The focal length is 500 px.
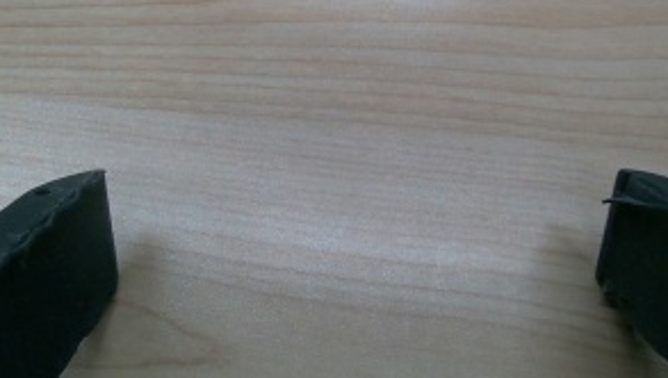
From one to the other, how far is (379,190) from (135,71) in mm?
66

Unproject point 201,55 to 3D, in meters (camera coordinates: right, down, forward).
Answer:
(-0.033, -0.033, 0.121)

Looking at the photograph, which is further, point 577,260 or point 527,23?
point 527,23

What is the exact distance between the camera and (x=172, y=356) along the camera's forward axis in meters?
0.10

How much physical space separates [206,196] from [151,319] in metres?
0.03

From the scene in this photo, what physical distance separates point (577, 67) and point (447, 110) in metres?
0.04

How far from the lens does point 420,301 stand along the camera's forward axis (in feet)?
0.33

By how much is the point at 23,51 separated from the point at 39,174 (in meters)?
0.04

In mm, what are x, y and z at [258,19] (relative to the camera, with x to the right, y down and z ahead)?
(-20, -44, 126)

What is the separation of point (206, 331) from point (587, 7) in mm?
124

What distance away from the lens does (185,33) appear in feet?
0.41

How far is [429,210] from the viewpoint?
4.24 inches

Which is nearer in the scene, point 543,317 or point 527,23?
point 543,317

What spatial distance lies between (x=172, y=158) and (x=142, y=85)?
0.02 m

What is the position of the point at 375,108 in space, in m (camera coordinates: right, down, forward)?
(0.010, -0.019, 0.117)

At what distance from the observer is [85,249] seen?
0.07m

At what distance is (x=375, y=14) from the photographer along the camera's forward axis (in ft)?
0.42

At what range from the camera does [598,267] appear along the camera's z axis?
0.10 meters

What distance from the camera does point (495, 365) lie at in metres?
0.10

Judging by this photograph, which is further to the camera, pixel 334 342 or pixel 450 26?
pixel 450 26

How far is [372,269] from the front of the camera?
10.3cm
